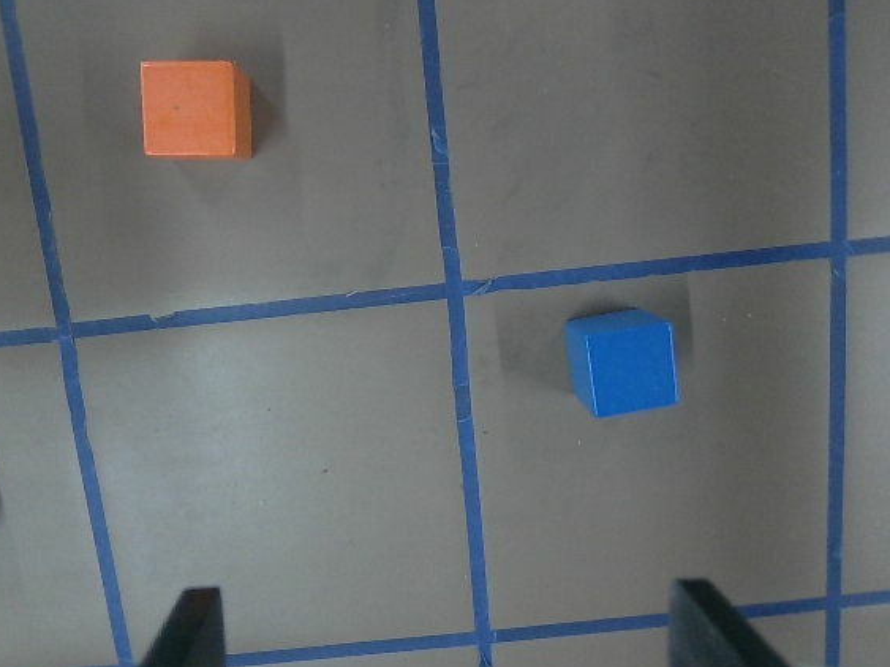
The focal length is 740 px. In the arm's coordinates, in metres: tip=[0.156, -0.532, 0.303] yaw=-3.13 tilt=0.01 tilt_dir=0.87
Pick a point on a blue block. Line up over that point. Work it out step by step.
Blue block: at (622, 351)
Going straight down, the gripper lands at: (410, 369)
Offset right in the picture ~ 0.117 m
Offset up in the picture ~ 0.016 m
Picture right, in the arm's axes = (cos(yaw), sin(yaw)) = (cos(-3.13), sin(-3.13)) = (-1.000, -0.012)
Picture up, in the arm's axes = (-sin(yaw), cos(yaw)) = (0.012, -1.000)
Move = offset right * picture right + offset up * picture up = 0.117 * (-1.000, -0.012) + 0.016 * (0.012, -1.000) = (-0.117, -0.017) m
Target = tip + move = (0.156, -0.532) + (-0.117, -0.017) = (0.039, -0.549) m
Length of the move = sqrt((-0.117)**2 + (-0.017)**2) = 0.118 m
Already lined up (within 0.02 m)? 0.118 >= 0.02, so no
